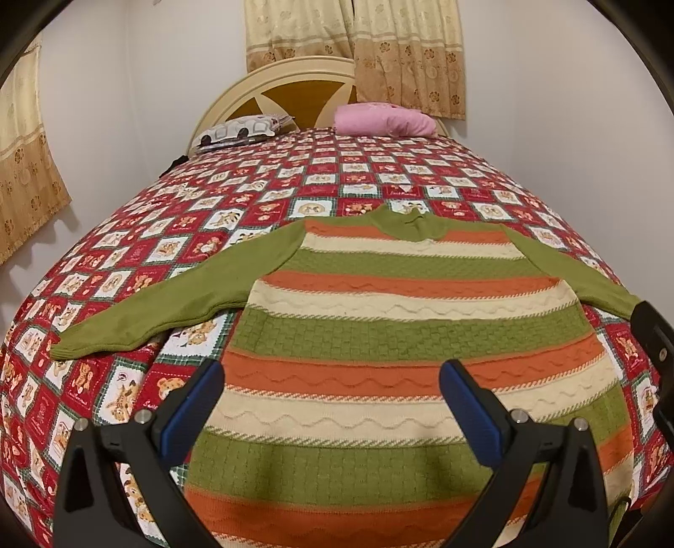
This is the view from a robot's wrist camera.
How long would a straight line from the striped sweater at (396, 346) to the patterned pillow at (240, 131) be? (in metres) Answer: 1.50 metres
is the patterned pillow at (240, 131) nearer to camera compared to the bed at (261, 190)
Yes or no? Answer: no
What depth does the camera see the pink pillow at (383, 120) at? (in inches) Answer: 42 inches
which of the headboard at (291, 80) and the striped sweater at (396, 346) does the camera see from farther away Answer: the headboard
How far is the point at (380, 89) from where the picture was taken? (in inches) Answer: 52 inches
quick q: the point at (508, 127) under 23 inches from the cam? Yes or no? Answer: no
